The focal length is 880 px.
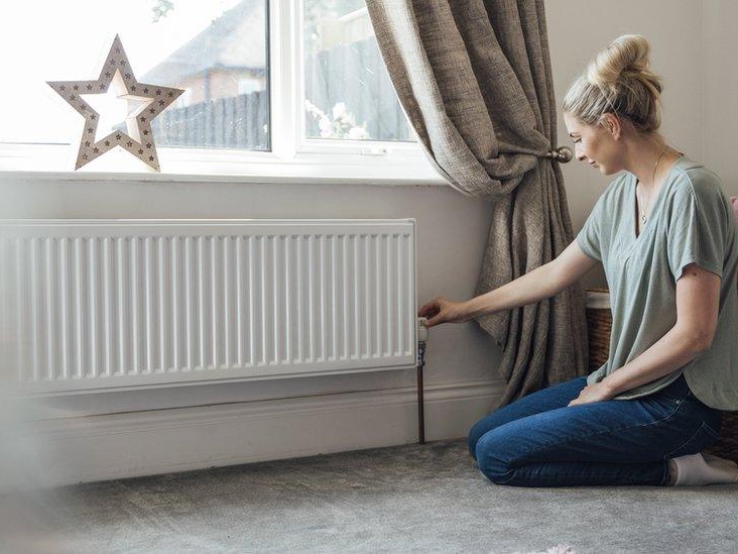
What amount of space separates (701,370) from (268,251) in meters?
0.91

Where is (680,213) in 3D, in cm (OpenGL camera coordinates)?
(59, 12, -169)

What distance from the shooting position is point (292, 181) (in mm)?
2045

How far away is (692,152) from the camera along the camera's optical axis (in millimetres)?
2677

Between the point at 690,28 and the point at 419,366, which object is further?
the point at 690,28

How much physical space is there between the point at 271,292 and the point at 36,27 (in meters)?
0.78

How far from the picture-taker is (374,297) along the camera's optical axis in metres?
2.04

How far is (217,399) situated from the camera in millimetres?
1987

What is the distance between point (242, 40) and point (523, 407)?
1.10 m

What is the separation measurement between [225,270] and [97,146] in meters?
0.38

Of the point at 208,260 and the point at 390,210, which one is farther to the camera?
the point at 390,210

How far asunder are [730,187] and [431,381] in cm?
110

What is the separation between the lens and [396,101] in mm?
2364

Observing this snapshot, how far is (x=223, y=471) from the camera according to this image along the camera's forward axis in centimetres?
193

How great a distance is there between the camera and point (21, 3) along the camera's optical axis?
1.91m

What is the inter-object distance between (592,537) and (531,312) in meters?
0.81

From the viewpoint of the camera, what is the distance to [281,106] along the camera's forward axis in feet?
7.10

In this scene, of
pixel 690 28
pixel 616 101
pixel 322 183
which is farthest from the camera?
pixel 690 28

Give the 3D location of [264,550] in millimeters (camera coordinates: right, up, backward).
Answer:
(-168, -440, -1416)

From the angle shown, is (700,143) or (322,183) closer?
(322,183)

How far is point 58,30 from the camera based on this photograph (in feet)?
6.38

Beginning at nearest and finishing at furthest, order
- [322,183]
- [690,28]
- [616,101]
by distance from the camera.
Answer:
[616,101], [322,183], [690,28]

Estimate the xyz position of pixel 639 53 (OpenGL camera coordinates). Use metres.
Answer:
(0.53, 0.44, -1.77)
